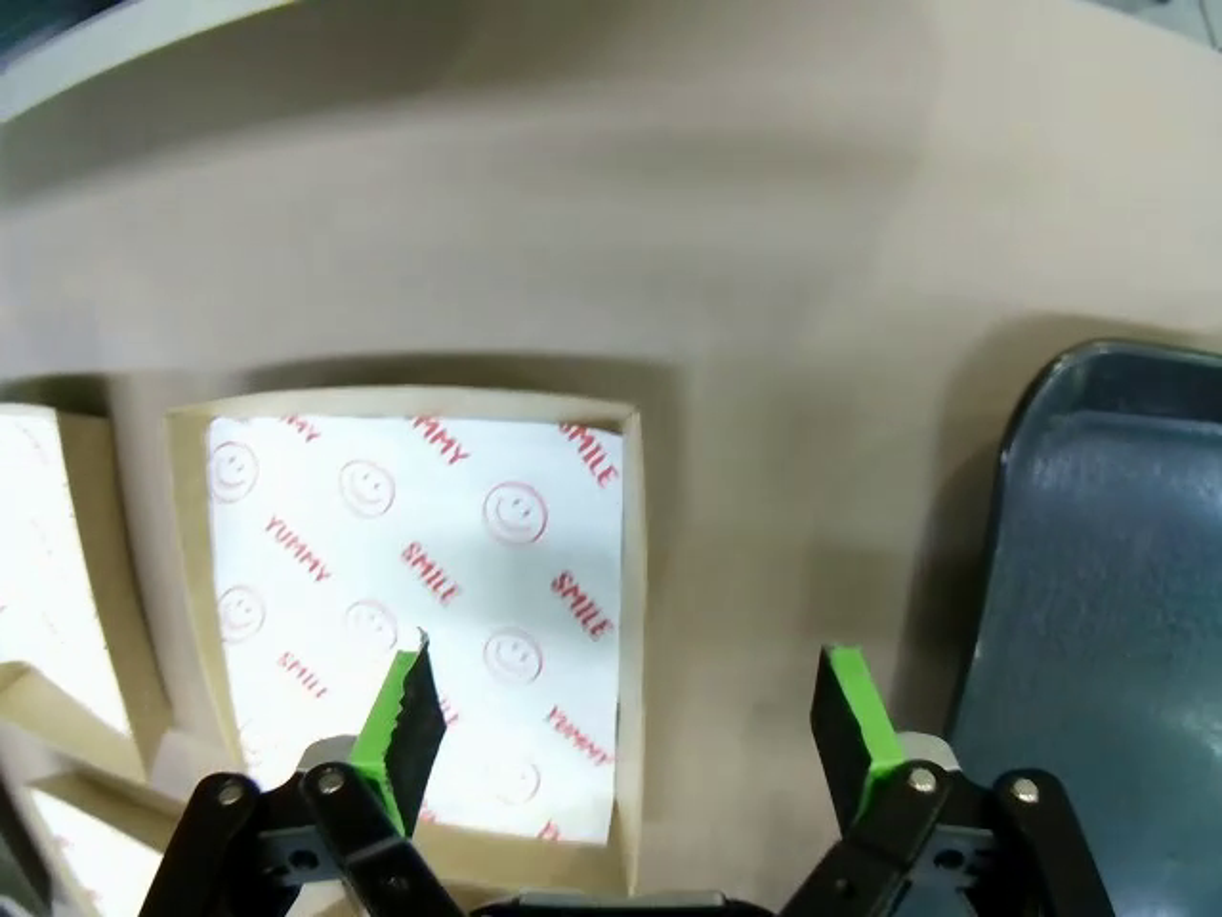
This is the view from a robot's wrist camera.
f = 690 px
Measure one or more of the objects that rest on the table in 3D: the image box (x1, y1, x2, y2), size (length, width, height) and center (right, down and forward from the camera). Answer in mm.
- brown cardboard box: [168, 388, 645, 900], [158, 140, 20], [-61, 60, 187] mm

